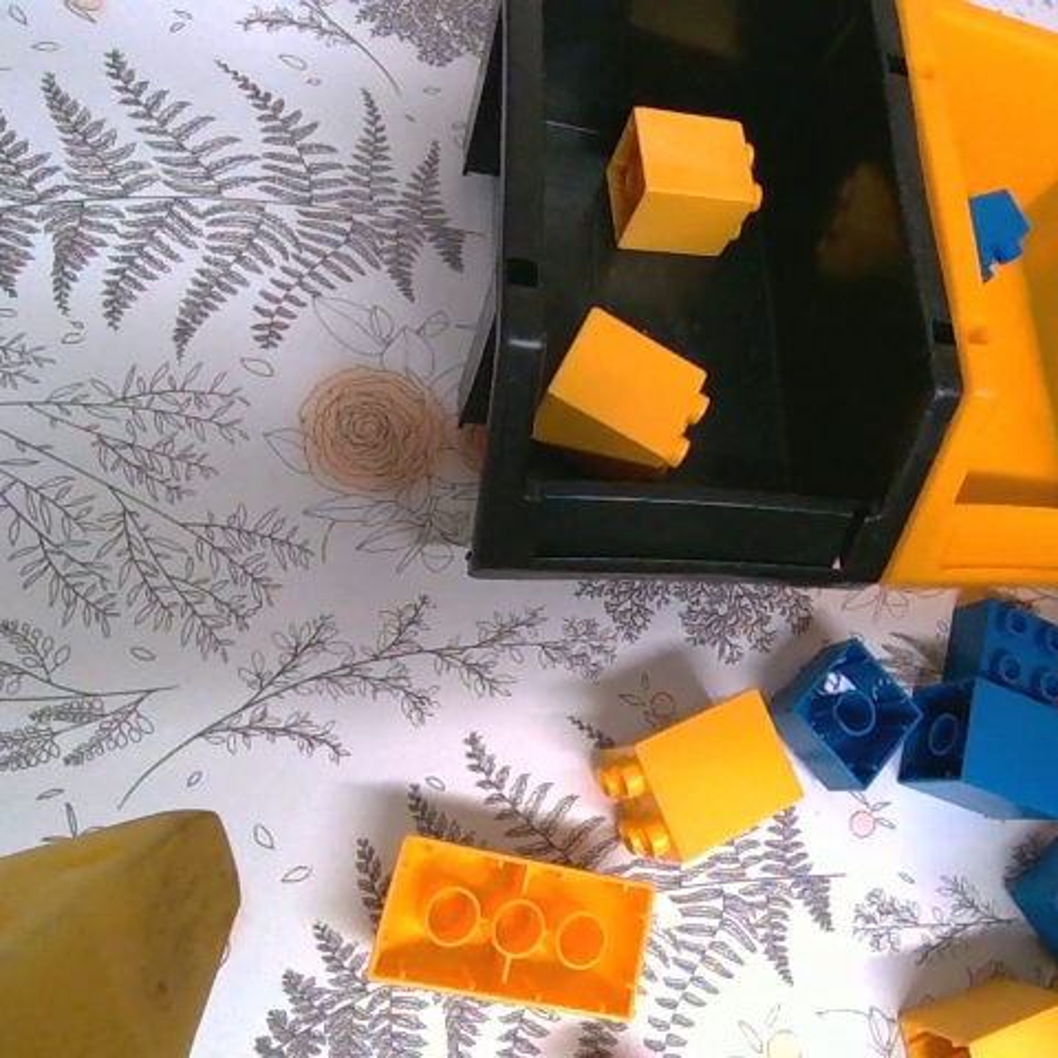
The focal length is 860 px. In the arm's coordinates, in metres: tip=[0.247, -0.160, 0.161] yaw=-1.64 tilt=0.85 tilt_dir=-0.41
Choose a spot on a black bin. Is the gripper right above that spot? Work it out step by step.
Black bin: pixel (818, 329)
Where the gripper would land: (471, 839)
Offset right in the picture ≈ 0.101 m
Offset up in the picture ≈ 0.152 m
Picture right, in the arm's axes = (cos(yaw), sin(yaw)) = (cos(-1.64), sin(-1.64)) = (-0.069, -0.998)
Picture up, in the arm's axes = (-sin(yaw), cos(yaw)) = (0.998, -0.069)
Move = offset right × picture right + offset up × picture up = 0.101 × (-0.069, -0.998) + 0.152 × (0.998, -0.069) = (0.145, -0.111) m
New position = tip + move = (0.247, -0.160) + (0.145, -0.111) = (0.392, -0.271) m
Distance to move = √(0.145² + (-0.111)²) = 0.183 m
Lined up (within 0.02 m)? 0.183 ≥ 0.02, so no
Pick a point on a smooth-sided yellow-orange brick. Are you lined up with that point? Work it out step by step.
Smooth-sided yellow-orange brick: pixel (710, 776)
Where the gripper would land: (471, 839)
Offset right in the picture ≈ 0.058 m
Offset up in the picture ≈ 0.014 m
Picture right, in the arm's axes = (cos(yaw), sin(yaw)) = (cos(-1.64), sin(-1.64)) = (-0.069, -0.998)
Picture up, in the arm's axes = (-sin(yaw), cos(yaw)) = (0.998, -0.069)
Move = offset right × picture right + offset up × picture up = 0.058 × (-0.069, -0.998) + 0.014 × (0.998, -0.069) = (0.010, -0.059) m
New position = tip + move = (0.247, -0.160) + (0.010, -0.059) = (0.257, -0.219) m
Distance to move = √(0.010² + (-0.059)²) = 0.060 m
Lined up (within 0.02 m)? 0.060 ≥ 0.02, so no
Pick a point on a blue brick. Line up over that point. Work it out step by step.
Blue brick: pixel (990, 750)
Where the gripper would land: (471, 839)
Offset right in the picture ≈ 0.147 m
Offset up in the picture ≈ 0.022 m
Picture right, in the arm's axes = (cos(yaw), sin(yaw)) = (cos(-1.64), sin(-1.64)) = (-0.069, -0.998)
Picture up, in the arm's axes = (-sin(yaw), cos(yaw)) = (0.998, -0.069)
Move = offset right × picture right + offset up × picture up = 0.147 × (-0.069, -0.998) + 0.022 × (0.998, -0.069) = (0.012, -0.148) m
New position = tip + move = (0.247, -0.160) + (0.012, -0.148) = (0.259, -0.308) m
Distance to move = √(0.012² + (-0.148)²) = 0.148 m
Lined up before moving (within 0.02 m)? 0.148 ≥ 0.02, so no
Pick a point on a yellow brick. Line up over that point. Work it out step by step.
Yellow brick: pixel (682, 186)
Where the gripper would land: (471, 839)
Offset right in the picture ≈ 0.053 m
Offset up in the picture ≈ 0.192 m
Picture right, in the arm's axes = (cos(yaw), sin(yaw)) = (cos(-1.64), sin(-1.64)) = (-0.069, -0.998)
Picture up, in the arm's axes = (-sin(yaw), cos(yaw)) = (0.998, -0.069)
Move = offset right × picture right + offset up × picture up = 0.053 × (-0.069, -0.998) + 0.192 × (0.998, -0.069) = (0.188, -0.066) m
New position = tip + move = (0.247, -0.160) + (0.188, -0.066) = (0.435, -0.226) m
Distance to move = √(0.188² + (-0.066)²) = 0.199 m
Lined up before moving (within 0.02 m)? 0.199 ≥ 0.02, so no
